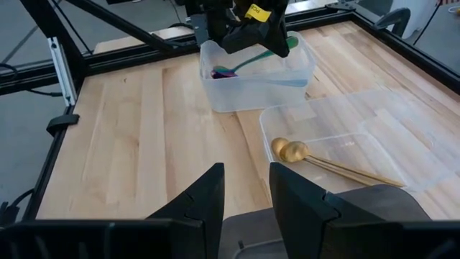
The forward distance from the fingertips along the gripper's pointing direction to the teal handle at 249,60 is 0.418 metres.
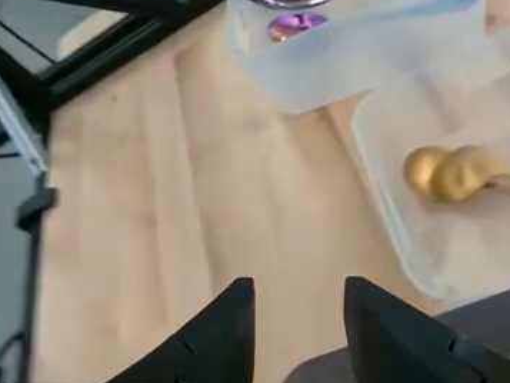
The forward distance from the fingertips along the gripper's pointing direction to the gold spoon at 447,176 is 0.197 metres.
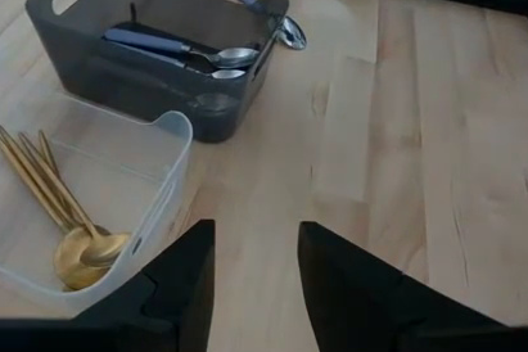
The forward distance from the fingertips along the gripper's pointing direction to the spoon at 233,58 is 0.325 metres.
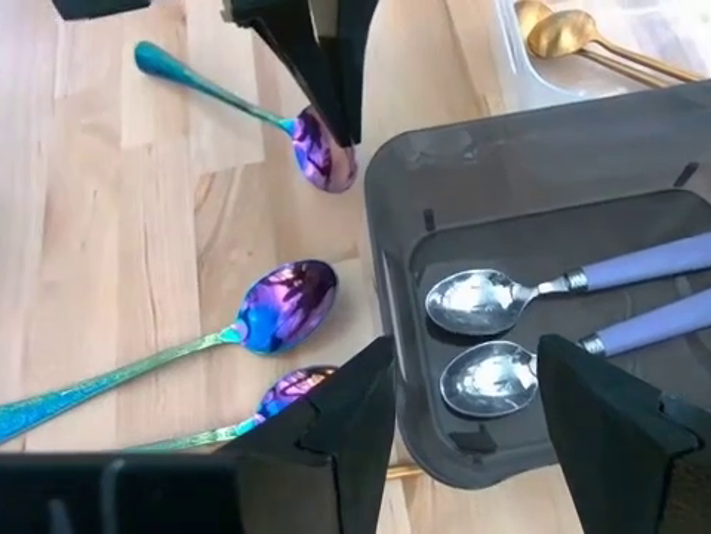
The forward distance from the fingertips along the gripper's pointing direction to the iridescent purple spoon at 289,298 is 0.122 metres.
